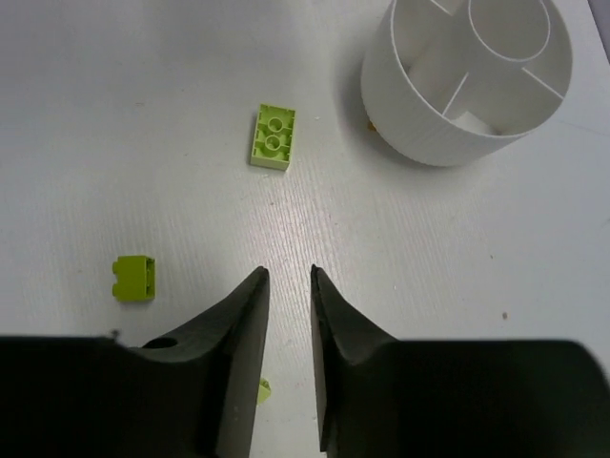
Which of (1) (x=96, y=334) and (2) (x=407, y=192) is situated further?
(2) (x=407, y=192)

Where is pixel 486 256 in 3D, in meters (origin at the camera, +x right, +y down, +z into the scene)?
(0.171, 0.020, 0.350)

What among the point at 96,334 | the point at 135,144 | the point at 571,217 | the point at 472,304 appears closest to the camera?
the point at 96,334

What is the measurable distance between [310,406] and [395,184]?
20.6 cm

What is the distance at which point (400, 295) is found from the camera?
329mm

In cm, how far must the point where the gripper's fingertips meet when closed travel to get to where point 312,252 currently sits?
17.1

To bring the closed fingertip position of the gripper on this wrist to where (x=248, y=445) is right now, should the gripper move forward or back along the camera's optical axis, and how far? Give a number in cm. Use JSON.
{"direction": "back", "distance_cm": 3.6}

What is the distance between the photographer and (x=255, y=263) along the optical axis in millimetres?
310

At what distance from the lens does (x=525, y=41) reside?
0.868ft

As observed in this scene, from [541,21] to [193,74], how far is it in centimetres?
26.9

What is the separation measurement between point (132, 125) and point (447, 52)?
0.252 metres

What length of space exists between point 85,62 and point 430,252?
1.113 ft

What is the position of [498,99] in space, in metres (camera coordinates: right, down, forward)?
(0.154, -0.107, 0.295)

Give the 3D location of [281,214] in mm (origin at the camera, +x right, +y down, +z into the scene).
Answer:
(-20, -17, 320)

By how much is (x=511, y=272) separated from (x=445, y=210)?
0.286 feet

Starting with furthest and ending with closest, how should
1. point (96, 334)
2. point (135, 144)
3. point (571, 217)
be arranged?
point (571, 217)
point (135, 144)
point (96, 334)

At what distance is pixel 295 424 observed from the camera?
29.8 centimetres

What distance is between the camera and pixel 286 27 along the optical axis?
0.346 metres

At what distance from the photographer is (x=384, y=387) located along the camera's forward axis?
0.040 metres

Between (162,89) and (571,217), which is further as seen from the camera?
(571,217)

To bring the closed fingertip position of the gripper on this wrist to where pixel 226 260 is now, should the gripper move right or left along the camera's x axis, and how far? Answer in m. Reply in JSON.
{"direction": "left", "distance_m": 0.058}

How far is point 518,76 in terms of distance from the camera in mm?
273

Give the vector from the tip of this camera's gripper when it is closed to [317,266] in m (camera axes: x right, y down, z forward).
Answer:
(0.017, 0.011, 0.170)

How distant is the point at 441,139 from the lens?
10.89 inches

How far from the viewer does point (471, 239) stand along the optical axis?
349 mm

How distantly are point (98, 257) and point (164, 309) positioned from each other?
0.214 feet

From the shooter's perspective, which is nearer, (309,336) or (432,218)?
(309,336)
